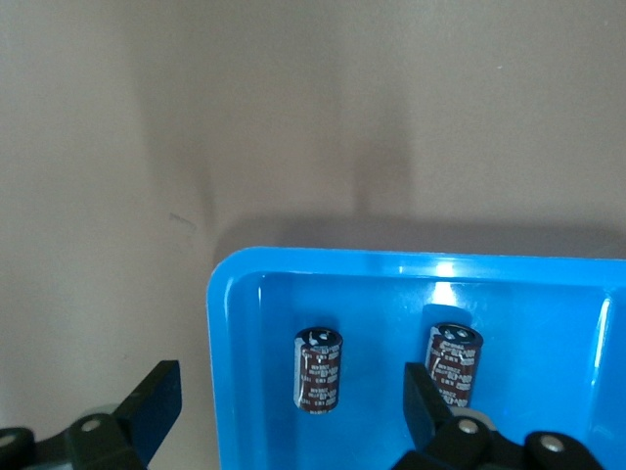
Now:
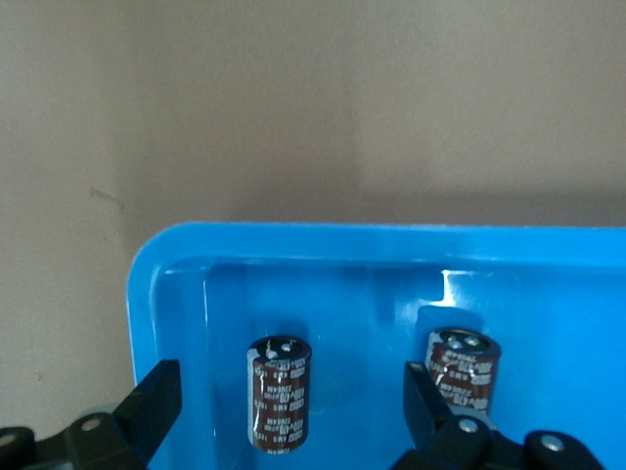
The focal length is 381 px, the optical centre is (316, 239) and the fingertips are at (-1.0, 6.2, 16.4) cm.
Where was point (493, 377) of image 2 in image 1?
[476, 360]
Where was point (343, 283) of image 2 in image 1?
[366, 289]
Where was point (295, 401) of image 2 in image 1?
[331, 376]
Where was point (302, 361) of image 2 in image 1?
[337, 347]
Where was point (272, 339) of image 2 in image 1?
[312, 330]
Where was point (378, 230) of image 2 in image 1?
[395, 255]
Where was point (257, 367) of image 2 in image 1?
[303, 351]
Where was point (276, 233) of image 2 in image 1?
[320, 257]
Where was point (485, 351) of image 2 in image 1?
[471, 341]
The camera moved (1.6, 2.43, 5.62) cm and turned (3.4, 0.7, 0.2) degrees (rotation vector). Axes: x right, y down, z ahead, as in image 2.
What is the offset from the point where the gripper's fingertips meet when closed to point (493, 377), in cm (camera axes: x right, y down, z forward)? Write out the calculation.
Same point in image 1: (476, 360)
Lens distortion: small
Without the rotation = (476, 360) rotated by (-3.4, -0.7, -0.2) degrees = (474, 384)
Shift in x = 474 - 493 = -19 px
Pixels from centre = 474 - 316 = 158 px
Depth = (focal length × move right - pixels from centre × move ahead) / shift = (381 × 1.6 - 158 × 5.62) / (-19) = (609.6 - 887.96) / (-19) = -278.36 / (-19) = 14.7 cm
Right of the camera ≈ 6.9 cm
Down from the camera ≈ 5.4 cm
Offset = (right, down, depth) - fingertips = (6.9, 5.4, 14.7) - (-1.0, 6.2, 16.4) = (7.9, -0.8, -1.7) cm
Between the fingers? no
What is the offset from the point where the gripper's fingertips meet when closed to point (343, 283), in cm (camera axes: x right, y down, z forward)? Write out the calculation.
Same point in image 1: (366, 289)
Lens distortion: small
Without the rotation = (366, 289) rotated by (-3.4, -0.7, -0.2) degrees = (362, 312)
Shift in y = 312 - 283 = 29 px
Pixels from centre = 312 - 239 = 73 px
Depth = (focal length × move down - pixels from centre × move ahead) / shift = (381 × 2.43 - 73 × 5.62) / 29 = (925.83 - 410.26) / 29 = 515.57 / 29 = 17.8 cm
Right of the camera = (x - centre x) × depth / focal length = (343 - 316) × 17.8 / 381 = 1.3 cm
Down from the camera = (y - centre y) × depth / focal length = (283 - 239) × 17.8 / 381 = 2.1 cm
Offset = (right, down, depth) - fingertips = (1.3, 2.1, 17.8) - (-1.0, 6.2, 16.4) = (2.3, -4.1, 1.4) cm
Between the fingers? no
